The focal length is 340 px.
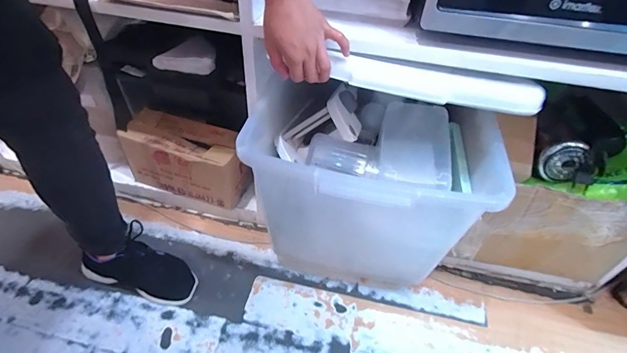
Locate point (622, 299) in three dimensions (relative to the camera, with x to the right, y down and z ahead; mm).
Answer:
(656, 259, 720)

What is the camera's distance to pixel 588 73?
0.430 meters

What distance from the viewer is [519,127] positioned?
1.969 feet

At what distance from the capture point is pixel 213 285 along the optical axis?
706mm

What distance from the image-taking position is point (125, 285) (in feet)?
2.163

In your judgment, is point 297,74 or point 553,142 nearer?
point 297,74

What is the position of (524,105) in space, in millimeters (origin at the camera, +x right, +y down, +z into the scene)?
(281, -95, 452)

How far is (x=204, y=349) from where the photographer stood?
1.999 ft

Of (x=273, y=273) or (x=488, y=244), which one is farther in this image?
(x=273, y=273)

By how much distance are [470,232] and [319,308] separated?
0.326 metres

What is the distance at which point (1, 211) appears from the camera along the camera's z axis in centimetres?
79.8

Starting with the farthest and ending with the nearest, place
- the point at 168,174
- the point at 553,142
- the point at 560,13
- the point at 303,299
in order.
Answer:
the point at 168,174 → the point at 303,299 → the point at 553,142 → the point at 560,13

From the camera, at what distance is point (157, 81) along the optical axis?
29.09 inches

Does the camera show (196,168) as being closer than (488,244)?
No

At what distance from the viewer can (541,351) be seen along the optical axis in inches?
25.35

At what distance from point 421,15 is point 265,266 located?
55.9cm

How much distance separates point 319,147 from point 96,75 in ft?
1.762

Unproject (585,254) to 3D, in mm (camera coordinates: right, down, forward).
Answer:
(483, 139, 604)

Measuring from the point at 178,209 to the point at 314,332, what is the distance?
43.7 centimetres

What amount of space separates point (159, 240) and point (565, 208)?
0.777m

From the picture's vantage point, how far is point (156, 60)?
2.175 feet

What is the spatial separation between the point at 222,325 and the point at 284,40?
20.45 inches

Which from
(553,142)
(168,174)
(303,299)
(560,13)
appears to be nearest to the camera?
(560,13)
